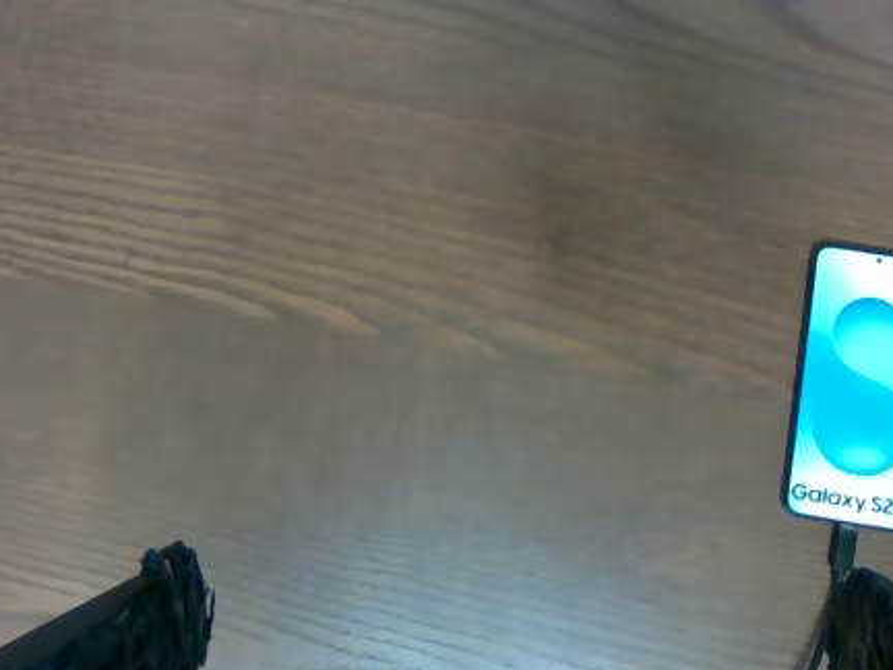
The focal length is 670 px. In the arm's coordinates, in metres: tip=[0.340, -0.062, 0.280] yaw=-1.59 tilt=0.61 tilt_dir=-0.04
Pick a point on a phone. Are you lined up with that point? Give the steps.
Phone: pixel (865, 389)
Going straight down, the gripper lands at: (508, 508)
Error right in the image ≈ 0.200 m
Error up in the image ≈ 0.068 m
Image right, in the arm's axes = (cos(yaw), sin(yaw)) = (cos(-1.59), sin(-1.59)) = (-0.019, -1.000)
Image up, in the arm's axes = (-sin(yaw), cos(yaw)) = (1.000, -0.019)
Move = error right × image right + error up × image up = 0.200 × (-0.019, -1.000) + 0.068 × (1.000, -0.019) = (0.064, -0.201) m
Target = tip + move = (0.340, -0.062) + (0.064, -0.201) = (0.404, -0.263) m
Distance to move = √(0.064² + (-0.201)²) = 0.211 m
Lined up (within 0.02 m)? 0.211 ≥ 0.02, so no
